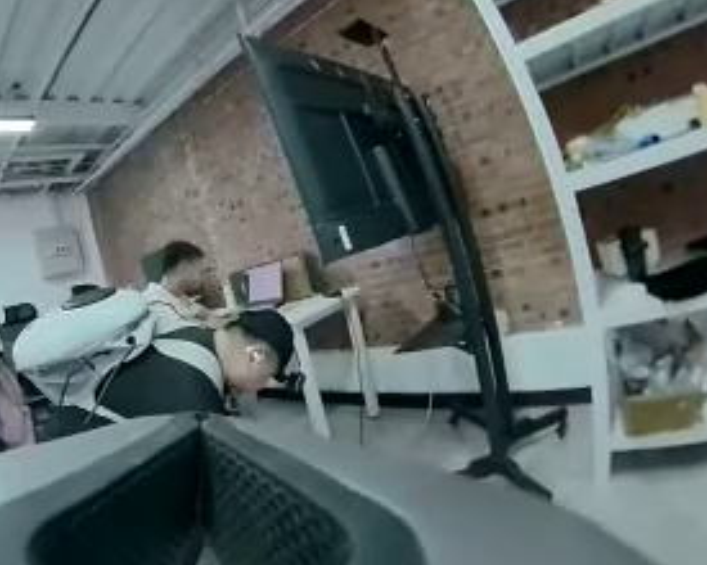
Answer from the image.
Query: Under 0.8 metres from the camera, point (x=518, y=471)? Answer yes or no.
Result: no
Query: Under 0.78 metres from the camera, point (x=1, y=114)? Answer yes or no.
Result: no
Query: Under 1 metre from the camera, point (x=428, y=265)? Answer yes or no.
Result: no
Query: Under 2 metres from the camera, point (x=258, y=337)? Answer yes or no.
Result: yes
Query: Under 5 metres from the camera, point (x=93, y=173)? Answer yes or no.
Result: yes
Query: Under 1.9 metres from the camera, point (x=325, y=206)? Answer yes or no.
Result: yes
